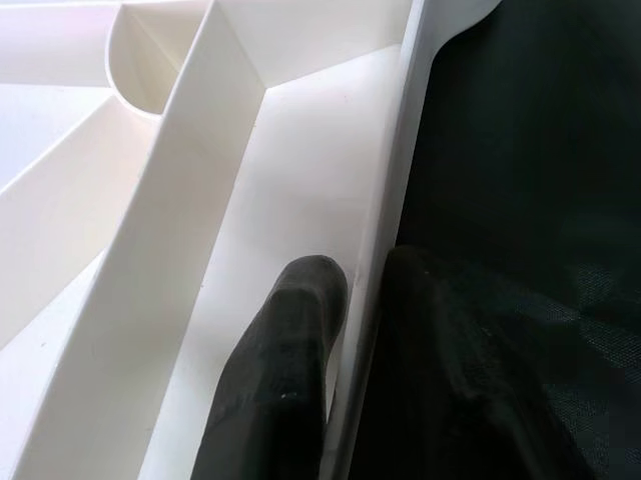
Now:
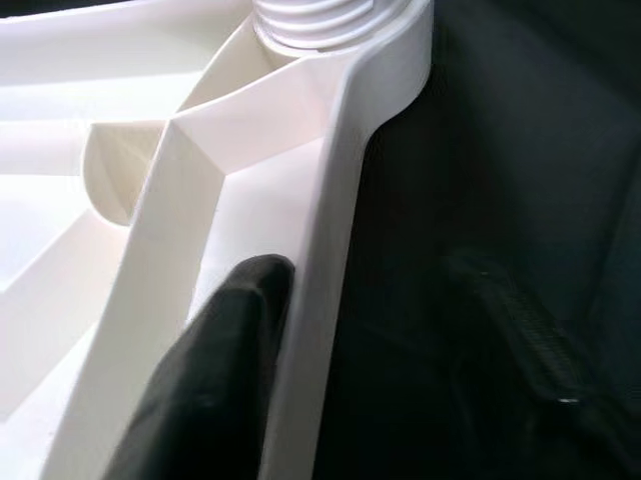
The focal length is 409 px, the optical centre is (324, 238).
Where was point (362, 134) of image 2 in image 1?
[425, 48]
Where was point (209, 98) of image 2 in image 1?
out of view
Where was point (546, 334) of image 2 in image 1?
on the gripper
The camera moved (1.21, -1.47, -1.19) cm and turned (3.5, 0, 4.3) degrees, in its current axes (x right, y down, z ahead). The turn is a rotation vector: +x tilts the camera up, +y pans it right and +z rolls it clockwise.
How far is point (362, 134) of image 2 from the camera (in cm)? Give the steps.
Same point in image 1: (425, 48)
Lens distortion: small
Corrected for the turn = (425, 48) rotated by (-3.5, 0, -4.3) degrees = (409, 71)
Shift in y = 71 - 134 = -63 px
Pixels from centre = 71 - 238 = -167 px
Depth = (focal length * move down - pixels from centre * move ahead) / shift = (409 * (-1.47) - (-167) * (-1.19)) / (-63) = (-601.23 - 198.73) / (-63) = -799.96 / (-63) = 12.7 cm
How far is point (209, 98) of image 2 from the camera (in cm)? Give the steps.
Same point in image 1: out of view, so can't triangulate
Depth: about 12.9 cm
